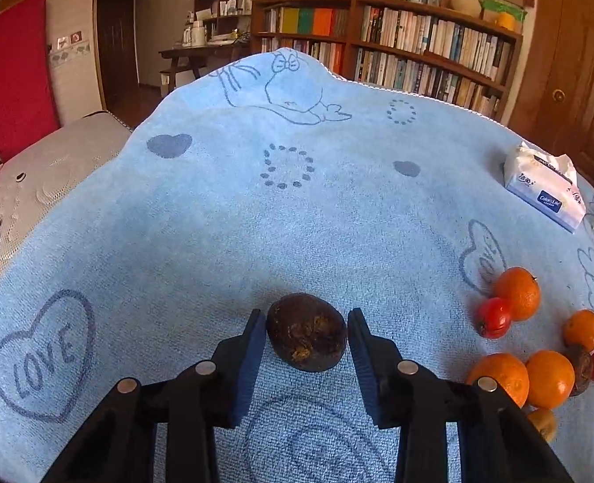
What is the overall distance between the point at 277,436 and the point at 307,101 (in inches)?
13.99

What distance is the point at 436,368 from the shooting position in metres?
0.124

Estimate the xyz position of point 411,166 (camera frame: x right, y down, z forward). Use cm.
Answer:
(12.0, -8.0, 26.1)

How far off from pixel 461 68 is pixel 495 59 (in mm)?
174

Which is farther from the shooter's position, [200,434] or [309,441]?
[309,441]

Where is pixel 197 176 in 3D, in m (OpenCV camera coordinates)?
(-0.069, -0.045, 0.177)

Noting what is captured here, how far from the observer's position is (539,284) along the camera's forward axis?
0.545ft

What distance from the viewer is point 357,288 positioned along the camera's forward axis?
0.524 ft

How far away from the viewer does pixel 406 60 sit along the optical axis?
3.332 ft

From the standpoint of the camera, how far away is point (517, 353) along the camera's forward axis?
0.127 metres

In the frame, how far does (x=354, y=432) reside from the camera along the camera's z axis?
103 millimetres

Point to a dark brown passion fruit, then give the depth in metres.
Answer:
[307,332], 0.110 metres

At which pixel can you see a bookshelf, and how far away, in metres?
(397, 39), 0.983 metres

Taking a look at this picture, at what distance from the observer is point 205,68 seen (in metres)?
2.361

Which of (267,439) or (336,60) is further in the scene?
(336,60)

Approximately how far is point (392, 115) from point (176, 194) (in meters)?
0.330

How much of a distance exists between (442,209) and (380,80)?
4.204 ft

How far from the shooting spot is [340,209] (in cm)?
20.6

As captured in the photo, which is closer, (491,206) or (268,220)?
(268,220)
